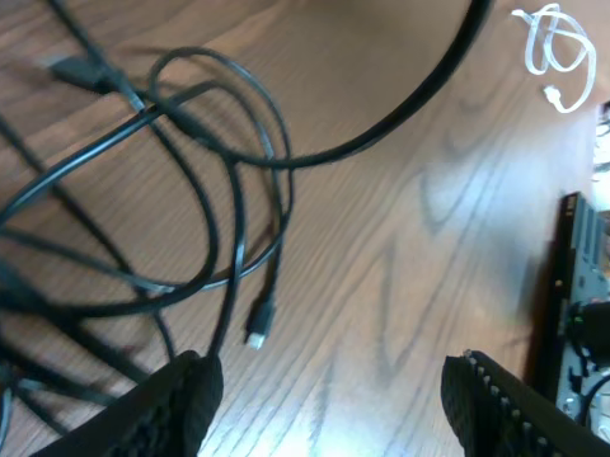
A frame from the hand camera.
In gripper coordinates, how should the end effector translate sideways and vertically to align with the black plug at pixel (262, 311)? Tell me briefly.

Move 4.4 cm to the left and 8.5 cm down.

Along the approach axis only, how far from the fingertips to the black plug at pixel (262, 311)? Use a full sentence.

The approach-axis offset between the TCP and the black plug at pixel (262, 311) is 13.4 cm.

